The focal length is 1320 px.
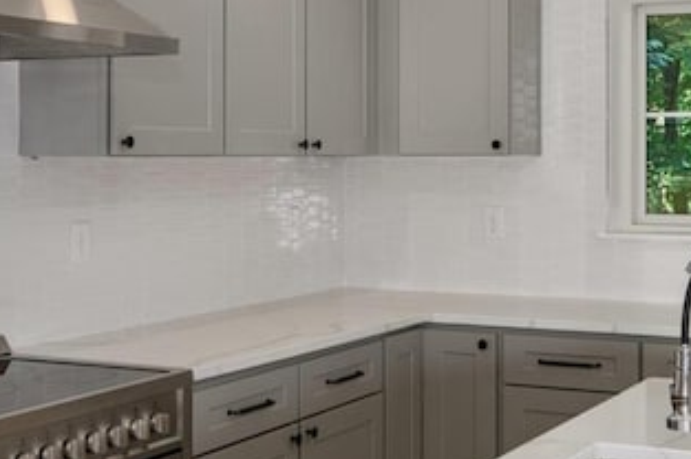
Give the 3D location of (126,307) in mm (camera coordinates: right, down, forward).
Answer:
(-680, 242, 4142)

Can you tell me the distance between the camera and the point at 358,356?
167 inches

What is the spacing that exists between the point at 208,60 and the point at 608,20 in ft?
5.53

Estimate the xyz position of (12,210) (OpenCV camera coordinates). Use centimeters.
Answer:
(-93, -5, 370)

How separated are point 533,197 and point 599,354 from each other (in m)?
0.91

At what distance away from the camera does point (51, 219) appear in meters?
3.85

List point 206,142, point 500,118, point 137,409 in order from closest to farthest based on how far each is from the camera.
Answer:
point 137,409, point 206,142, point 500,118

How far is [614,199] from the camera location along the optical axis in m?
4.92

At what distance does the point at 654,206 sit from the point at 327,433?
1.63 metres

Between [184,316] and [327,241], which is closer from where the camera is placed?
[184,316]

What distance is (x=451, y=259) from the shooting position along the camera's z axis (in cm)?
518

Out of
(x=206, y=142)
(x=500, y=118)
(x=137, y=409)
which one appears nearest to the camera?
(x=137, y=409)

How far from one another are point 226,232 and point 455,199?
3.34ft

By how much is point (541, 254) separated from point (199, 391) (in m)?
1.93

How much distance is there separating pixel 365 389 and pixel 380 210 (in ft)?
3.89

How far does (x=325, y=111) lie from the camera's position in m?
4.60

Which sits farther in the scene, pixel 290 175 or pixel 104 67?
pixel 290 175

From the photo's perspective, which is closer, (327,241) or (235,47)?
(235,47)

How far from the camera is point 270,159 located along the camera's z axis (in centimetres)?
490

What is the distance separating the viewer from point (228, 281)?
464 cm

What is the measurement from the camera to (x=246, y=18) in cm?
414

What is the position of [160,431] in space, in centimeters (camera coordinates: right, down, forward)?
(-45, 49, 328)

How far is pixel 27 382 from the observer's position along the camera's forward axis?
10.6 ft
